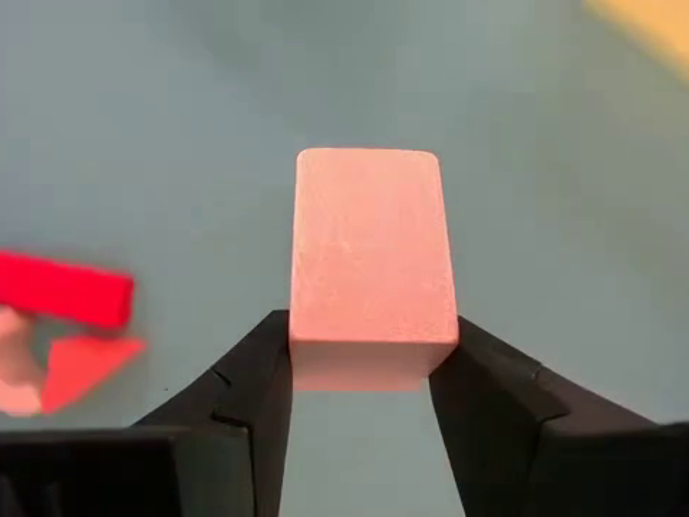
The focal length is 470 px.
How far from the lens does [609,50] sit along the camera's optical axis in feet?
0.750

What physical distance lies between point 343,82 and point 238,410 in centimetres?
21.5

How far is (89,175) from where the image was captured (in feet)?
0.874

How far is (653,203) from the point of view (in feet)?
0.759

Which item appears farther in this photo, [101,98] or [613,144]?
[101,98]

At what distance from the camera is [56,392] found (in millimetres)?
247

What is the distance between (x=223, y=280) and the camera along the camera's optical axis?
0.262 metres

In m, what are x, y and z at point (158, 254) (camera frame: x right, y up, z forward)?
(-0.108, 0.002, 0.266)

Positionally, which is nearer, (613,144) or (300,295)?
(300,295)

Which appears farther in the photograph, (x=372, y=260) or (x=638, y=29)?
(x=638, y=29)

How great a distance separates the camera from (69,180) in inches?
10.56

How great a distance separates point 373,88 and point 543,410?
21.0cm

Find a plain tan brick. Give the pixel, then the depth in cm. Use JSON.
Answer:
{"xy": [372, 244], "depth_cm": 8.7}

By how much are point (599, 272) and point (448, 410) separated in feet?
0.598

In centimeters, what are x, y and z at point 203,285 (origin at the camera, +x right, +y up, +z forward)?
(-8.1, -1.5, 26.4)

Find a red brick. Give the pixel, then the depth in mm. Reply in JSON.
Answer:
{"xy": [53, 285], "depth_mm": 259}

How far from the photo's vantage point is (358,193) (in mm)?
93

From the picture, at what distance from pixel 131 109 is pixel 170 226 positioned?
7.0cm

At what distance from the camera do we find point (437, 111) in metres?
0.240

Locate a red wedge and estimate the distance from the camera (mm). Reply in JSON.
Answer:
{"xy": [86, 361], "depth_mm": 246}
